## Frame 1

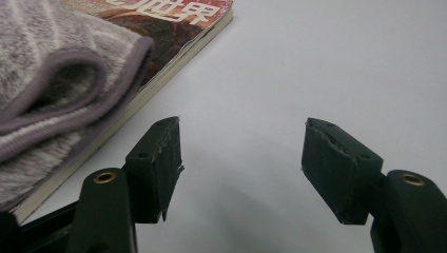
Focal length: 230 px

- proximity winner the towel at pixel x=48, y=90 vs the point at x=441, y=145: The towel at pixel x=48, y=90.
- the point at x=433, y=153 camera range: 14.8 centimetres.
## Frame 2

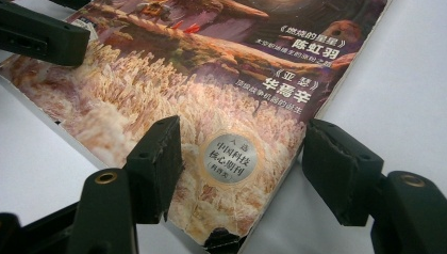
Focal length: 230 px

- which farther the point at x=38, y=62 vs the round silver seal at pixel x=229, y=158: The point at x=38, y=62.
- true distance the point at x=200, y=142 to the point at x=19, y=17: 10.7 centimetres.
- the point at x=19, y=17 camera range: 11.0 centimetres.
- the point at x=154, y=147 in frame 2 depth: 6.9 centimetres.
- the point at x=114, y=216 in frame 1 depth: 5.2 centimetres.
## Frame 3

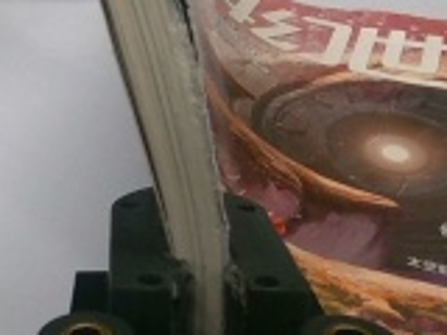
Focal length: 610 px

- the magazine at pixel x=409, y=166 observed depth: 21.3 centimetres.
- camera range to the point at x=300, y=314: 7.9 centimetres.
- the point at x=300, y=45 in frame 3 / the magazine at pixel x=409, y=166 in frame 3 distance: 8.0 centimetres.
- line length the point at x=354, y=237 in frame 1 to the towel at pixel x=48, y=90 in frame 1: 17.4 centimetres.
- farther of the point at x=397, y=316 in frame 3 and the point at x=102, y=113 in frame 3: The point at x=102, y=113 in frame 3.
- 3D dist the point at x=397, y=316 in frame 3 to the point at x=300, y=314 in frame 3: 9.6 centimetres.
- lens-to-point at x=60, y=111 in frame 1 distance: 11.8 centimetres.
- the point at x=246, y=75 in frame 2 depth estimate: 11.1 centimetres.
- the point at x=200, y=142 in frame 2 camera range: 9.5 centimetres.
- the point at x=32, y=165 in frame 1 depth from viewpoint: 11.7 centimetres.
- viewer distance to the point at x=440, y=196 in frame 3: 20.3 centimetres.
